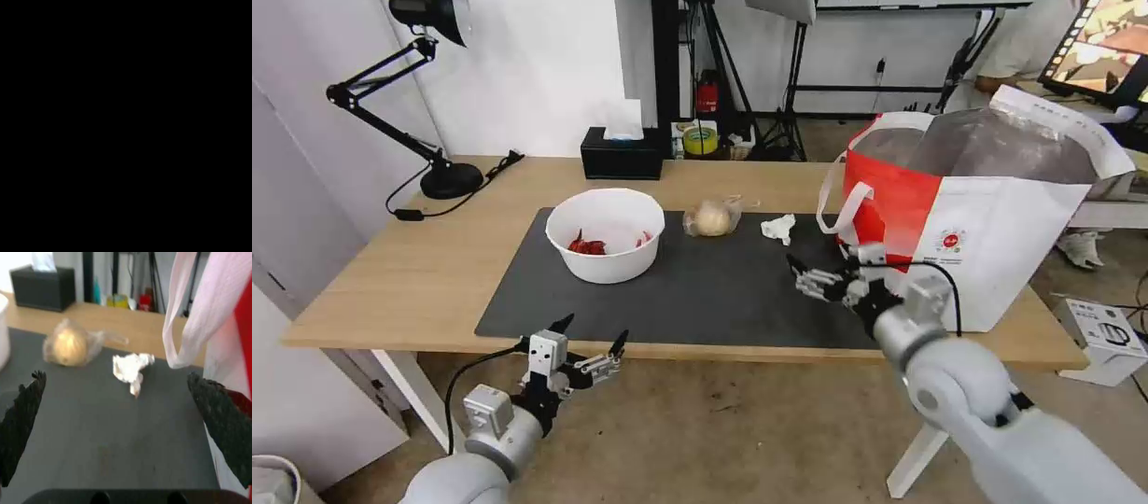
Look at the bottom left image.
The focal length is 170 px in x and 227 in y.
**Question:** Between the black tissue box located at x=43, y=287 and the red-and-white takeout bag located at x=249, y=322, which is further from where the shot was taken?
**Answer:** The black tissue box is further away.

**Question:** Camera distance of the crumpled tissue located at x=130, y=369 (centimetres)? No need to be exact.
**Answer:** Roughly 32 cm from the viewpoint.

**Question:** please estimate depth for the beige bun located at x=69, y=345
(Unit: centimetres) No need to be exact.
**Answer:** Somewhere near 36 cm.

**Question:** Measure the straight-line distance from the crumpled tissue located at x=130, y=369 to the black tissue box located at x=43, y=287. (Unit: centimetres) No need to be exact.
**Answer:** My estimate is 44 cm.

